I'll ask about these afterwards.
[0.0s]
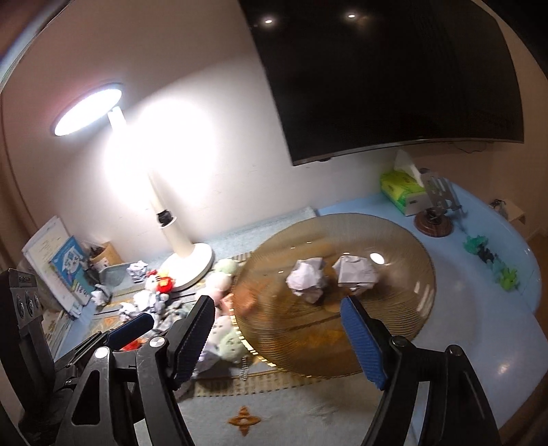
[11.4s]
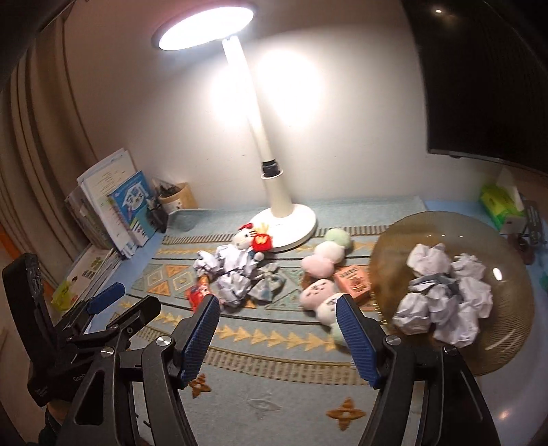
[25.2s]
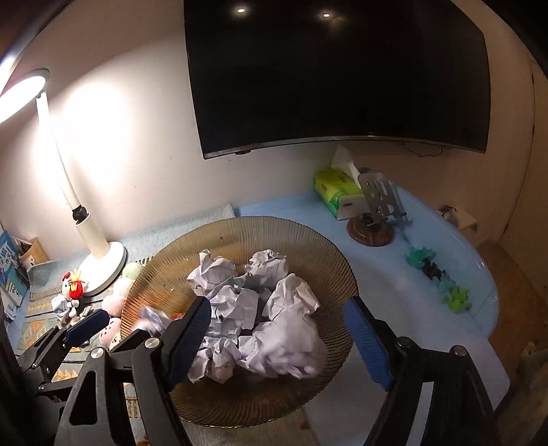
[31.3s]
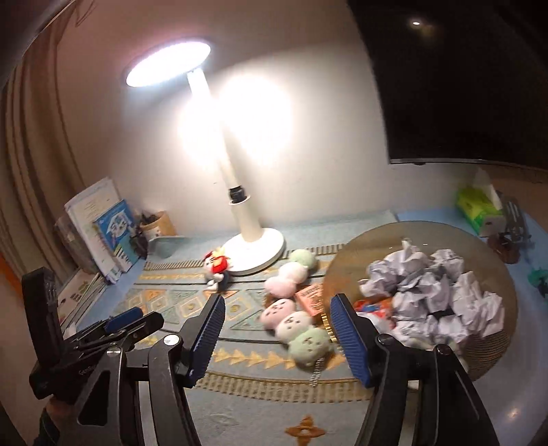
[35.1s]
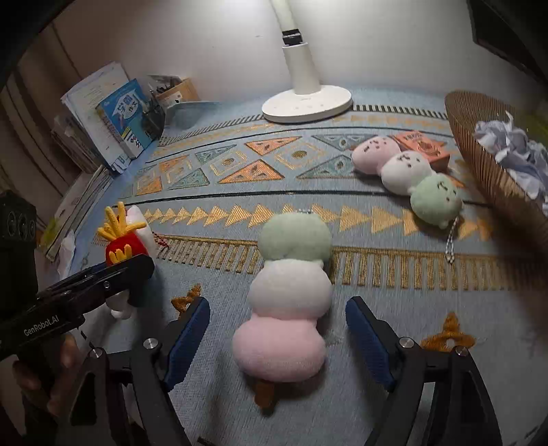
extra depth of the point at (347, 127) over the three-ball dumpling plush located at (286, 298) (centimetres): 13
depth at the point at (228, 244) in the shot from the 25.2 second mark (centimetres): 30
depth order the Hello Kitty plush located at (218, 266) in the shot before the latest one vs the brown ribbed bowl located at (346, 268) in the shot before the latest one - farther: Hello Kitty plush
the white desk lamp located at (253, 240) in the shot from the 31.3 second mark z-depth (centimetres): 48
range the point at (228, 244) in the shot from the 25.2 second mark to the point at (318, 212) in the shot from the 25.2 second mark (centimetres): 22
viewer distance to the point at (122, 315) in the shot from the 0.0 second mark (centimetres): 34
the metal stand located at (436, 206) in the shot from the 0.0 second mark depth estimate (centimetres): 30
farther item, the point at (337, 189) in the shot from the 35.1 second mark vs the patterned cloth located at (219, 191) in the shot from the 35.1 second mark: patterned cloth located at (219, 191) in the shot from the 35.1 second mark
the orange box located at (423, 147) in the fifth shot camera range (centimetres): 16
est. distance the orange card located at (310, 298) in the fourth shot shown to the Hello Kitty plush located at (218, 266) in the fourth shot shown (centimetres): 18
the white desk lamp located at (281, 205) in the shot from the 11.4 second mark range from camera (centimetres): 45
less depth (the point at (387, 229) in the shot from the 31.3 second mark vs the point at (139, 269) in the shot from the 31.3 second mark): point at (387, 229) in the shot from the 31.3 second mark
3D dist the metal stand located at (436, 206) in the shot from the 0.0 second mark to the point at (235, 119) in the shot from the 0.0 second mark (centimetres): 43
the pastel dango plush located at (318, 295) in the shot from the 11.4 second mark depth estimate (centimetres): 28
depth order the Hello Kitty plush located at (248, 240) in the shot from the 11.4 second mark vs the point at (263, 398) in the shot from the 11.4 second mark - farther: Hello Kitty plush located at (248, 240) in the shot from the 11.4 second mark
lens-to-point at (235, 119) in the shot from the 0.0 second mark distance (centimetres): 38
